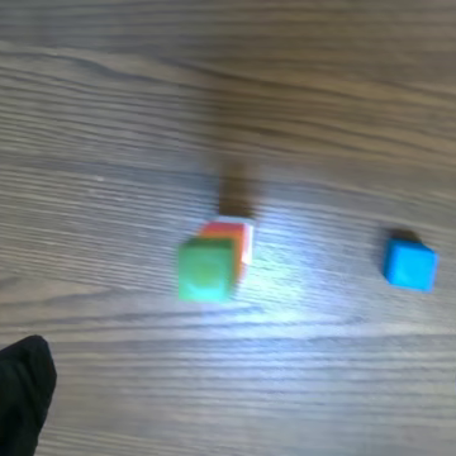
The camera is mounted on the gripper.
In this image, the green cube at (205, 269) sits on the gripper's left.
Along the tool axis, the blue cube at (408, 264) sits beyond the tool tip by 15.0 cm.
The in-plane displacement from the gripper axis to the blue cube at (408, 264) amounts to 9.2 cm to the right and 6.8 cm down.
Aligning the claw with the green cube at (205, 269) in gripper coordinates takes 2.5 cm to the left and 3.0 cm down.
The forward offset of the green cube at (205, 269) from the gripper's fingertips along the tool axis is 8.4 cm.
